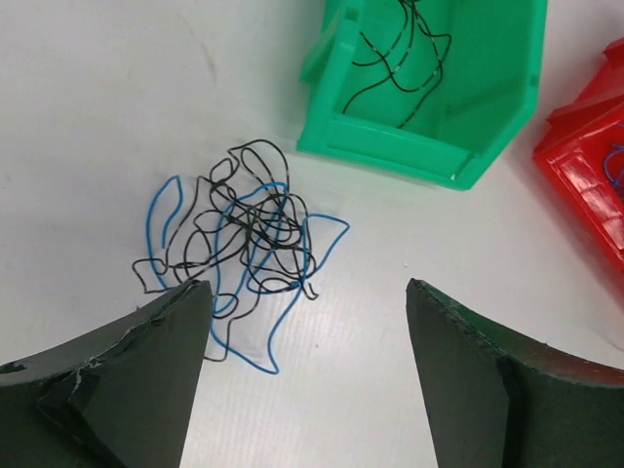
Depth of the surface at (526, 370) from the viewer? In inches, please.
2.7 inches
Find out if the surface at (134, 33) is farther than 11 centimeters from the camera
yes
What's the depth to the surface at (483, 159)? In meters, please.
0.262 meters
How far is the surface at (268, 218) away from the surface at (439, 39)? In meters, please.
0.185 meters
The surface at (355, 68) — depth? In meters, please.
0.290 meters
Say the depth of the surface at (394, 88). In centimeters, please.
29.7 centimeters
